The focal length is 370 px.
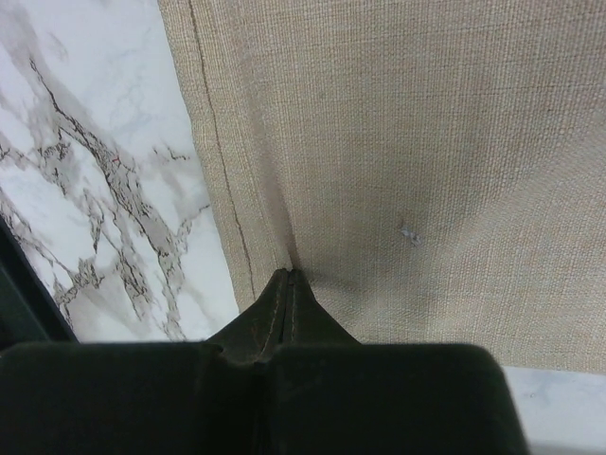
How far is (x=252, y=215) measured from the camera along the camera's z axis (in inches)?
5.61

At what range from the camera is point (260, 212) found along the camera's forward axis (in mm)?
141

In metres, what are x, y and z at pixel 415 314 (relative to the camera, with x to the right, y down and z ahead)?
(0.044, 0.034, 0.149)

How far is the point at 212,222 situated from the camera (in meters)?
0.149

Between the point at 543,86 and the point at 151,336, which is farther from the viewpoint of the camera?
the point at 151,336

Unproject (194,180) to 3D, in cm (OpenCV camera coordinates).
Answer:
(-4.2, -1.8, 14.0)

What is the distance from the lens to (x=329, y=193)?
0.130 meters

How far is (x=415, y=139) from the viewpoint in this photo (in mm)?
113

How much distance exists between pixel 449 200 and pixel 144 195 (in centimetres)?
11.6

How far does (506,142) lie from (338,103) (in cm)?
5.0

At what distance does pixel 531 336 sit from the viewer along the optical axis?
141mm

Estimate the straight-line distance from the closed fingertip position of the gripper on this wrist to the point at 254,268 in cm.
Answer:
1.8

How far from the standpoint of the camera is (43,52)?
12.7 centimetres

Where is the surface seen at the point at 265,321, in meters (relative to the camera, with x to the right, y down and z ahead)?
(-0.010, 0.023, 0.092)

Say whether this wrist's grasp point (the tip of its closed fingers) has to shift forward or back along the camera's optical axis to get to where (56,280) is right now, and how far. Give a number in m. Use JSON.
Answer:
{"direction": "forward", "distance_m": 0.047}

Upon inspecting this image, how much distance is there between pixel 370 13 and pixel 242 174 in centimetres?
6.6

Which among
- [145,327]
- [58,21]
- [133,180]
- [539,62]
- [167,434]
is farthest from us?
[145,327]

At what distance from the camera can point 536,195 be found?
4.43 inches

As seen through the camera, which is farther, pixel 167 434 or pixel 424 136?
pixel 424 136

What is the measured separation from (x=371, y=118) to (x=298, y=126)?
0.023 meters

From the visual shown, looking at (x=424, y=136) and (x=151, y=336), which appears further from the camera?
(x=151, y=336)

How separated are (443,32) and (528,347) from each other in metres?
0.120

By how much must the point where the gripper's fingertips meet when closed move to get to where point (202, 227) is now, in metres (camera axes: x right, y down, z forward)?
(-0.036, -0.021, 0.002)

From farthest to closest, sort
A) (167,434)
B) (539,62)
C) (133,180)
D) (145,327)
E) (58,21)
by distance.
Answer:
(145,327), (133,180), (58,21), (539,62), (167,434)

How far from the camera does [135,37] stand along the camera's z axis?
0.117 meters

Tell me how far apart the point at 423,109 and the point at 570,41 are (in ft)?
0.122

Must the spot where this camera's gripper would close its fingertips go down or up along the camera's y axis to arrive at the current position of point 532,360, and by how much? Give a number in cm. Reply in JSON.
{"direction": "down", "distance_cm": 3.3}
